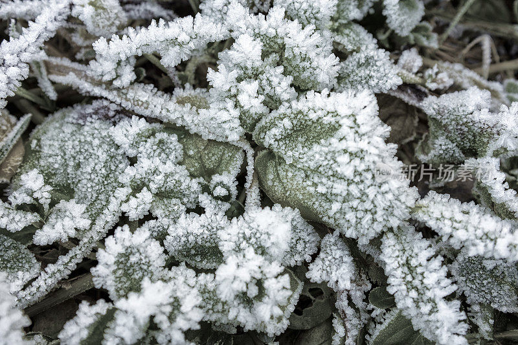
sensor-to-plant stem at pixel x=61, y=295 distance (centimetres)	17
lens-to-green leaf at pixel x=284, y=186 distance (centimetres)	16
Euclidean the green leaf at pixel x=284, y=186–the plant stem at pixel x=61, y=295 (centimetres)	7
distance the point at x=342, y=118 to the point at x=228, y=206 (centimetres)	4
